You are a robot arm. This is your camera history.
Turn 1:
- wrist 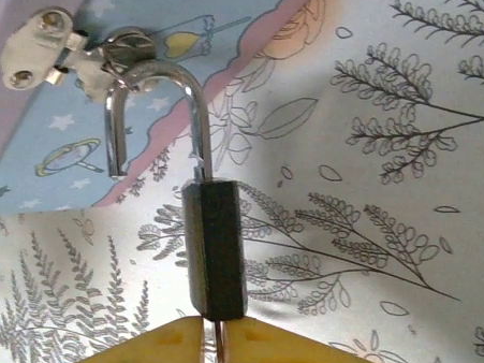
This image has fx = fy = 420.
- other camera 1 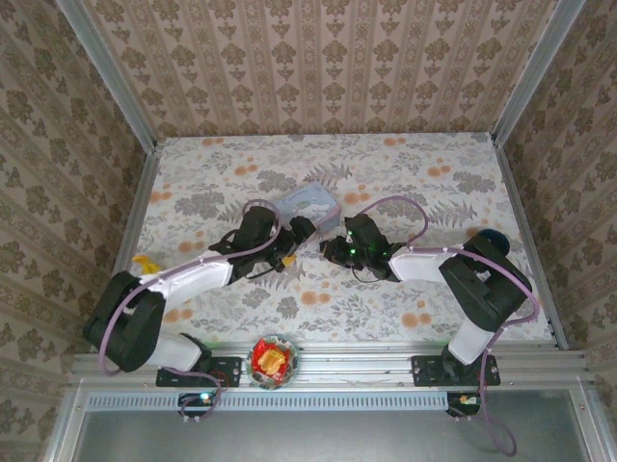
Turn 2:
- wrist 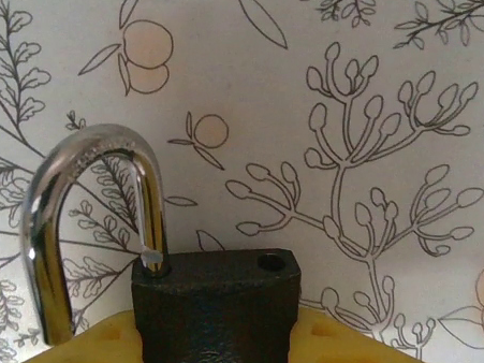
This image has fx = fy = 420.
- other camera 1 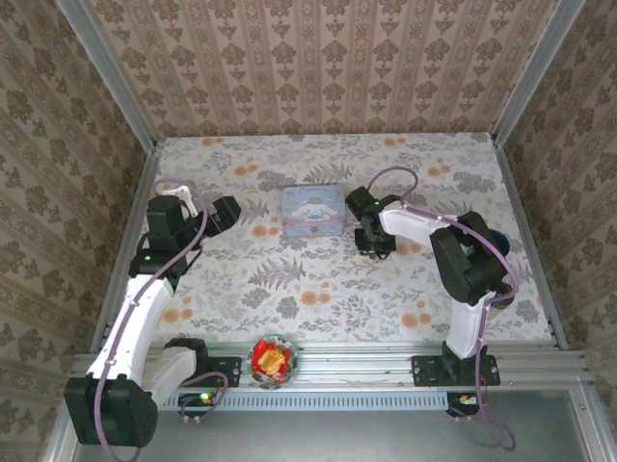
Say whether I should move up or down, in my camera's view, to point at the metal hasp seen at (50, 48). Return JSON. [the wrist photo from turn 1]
{"estimate": "up"}

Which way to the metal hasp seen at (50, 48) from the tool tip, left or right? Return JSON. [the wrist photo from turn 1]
{"estimate": "left"}

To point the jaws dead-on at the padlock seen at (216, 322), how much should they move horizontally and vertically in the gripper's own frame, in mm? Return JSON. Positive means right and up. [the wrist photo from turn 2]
{"right_mm": 0, "up_mm": 14}

